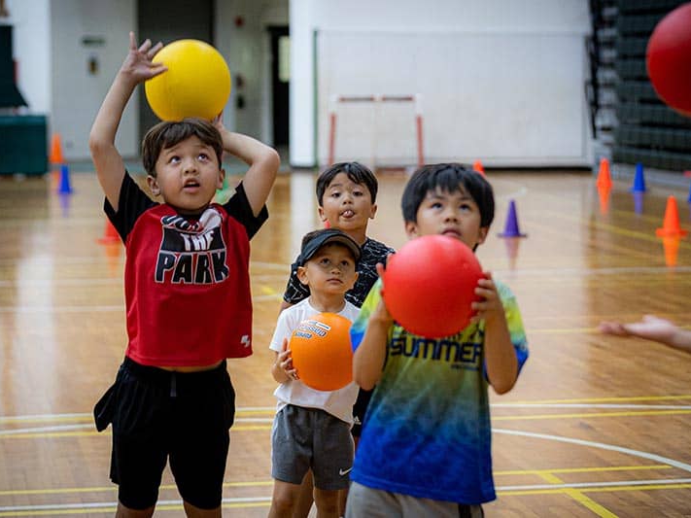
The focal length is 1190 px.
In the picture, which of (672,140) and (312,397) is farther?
(672,140)

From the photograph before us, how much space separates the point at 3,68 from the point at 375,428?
20.3m

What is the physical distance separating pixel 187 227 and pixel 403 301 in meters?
1.09

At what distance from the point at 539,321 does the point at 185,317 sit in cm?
558

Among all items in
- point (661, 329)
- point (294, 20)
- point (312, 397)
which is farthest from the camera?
point (294, 20)

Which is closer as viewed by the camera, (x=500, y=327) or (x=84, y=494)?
(x=500, y=327)

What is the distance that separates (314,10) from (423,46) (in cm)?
226

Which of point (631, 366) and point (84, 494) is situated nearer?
point (84, 494)

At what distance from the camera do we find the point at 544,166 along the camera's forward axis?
24.5 meters

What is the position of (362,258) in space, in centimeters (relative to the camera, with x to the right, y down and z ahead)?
(6, 0, 434)

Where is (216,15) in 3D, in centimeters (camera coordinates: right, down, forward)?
(-298, -562, 2741)

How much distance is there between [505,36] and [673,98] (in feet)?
67.7

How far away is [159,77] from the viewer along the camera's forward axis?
3.77 meters

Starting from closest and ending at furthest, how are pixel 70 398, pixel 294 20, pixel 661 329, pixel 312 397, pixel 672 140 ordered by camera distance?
pixel 661 329
pixel 312 397
pixel 70 398
pixel 672 140
pixel 294 20

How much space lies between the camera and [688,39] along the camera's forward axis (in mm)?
3463

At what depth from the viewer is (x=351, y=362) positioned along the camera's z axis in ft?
12.1

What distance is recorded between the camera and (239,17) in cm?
2749

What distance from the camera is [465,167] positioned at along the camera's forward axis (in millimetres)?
3080

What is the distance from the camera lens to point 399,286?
2.76 metres

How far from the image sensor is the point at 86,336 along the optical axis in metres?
8.34

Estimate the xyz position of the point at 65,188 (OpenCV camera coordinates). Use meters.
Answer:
(-4.45, -1.13, 18.96)

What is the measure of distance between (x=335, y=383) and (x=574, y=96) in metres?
21.4

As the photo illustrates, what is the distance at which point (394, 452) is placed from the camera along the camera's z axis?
2974 millimetres
